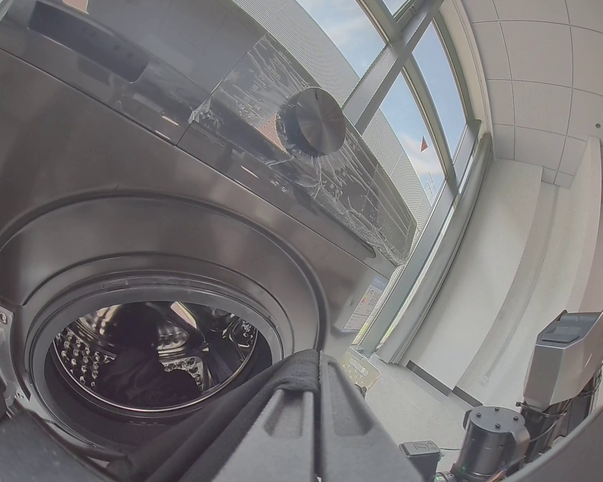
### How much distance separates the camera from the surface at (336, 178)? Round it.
20 centimeters.

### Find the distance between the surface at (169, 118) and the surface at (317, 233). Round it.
17 centimeters.

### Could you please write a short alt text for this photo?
A robot gripper holds black fabric in front of an open front-loading washing machine.

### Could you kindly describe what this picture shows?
A tilted, wide-angle view shows a dark grey front-loading machine with dark fabric inside it and in a gripper, with large windows and pale walls behind.

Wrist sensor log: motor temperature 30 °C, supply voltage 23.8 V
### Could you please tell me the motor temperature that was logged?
30 °C

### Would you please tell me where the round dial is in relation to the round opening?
The round dial is on the panel above the round opening.

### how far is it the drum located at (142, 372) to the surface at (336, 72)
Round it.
134 centimeters.

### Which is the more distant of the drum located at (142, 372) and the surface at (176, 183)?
The drum located at (142, 372).

